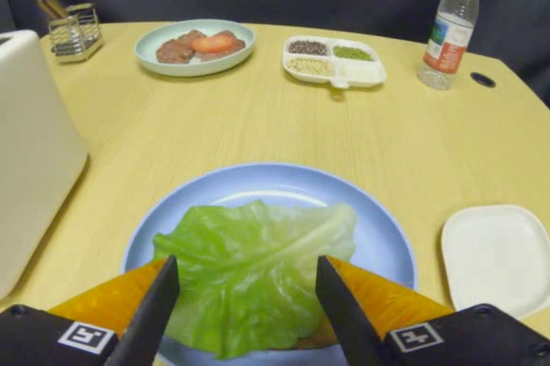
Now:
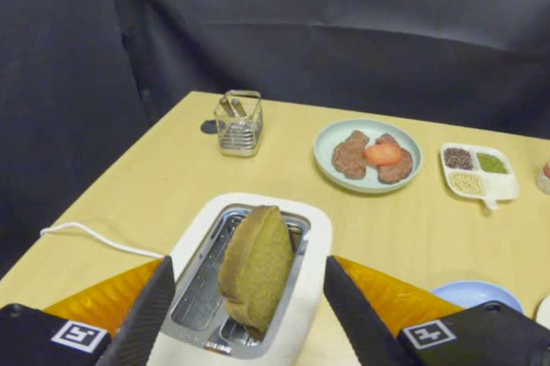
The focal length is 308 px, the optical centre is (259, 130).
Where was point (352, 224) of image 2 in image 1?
[154, 106]
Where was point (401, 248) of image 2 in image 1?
[204, 127]
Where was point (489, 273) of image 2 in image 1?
[341, 160]
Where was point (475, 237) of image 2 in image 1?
[318, 118]
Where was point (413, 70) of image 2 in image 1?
out of view
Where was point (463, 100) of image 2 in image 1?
[336, 11]
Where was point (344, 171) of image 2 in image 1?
[163, 60]
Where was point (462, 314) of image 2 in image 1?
on the gripper
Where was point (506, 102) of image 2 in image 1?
[390, 13]
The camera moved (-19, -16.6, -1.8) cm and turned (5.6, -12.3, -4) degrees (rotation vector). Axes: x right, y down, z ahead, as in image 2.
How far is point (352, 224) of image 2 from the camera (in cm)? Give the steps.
In image 1: (154, 106)
Lens distortion: too large to triangulate
Estimated depth ≈ 42.4 cm
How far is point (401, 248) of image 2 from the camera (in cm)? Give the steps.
In image 1: (204, 127)
Lens distortion: too large to triangulate
Estimated depth ≈ 37.4 cm
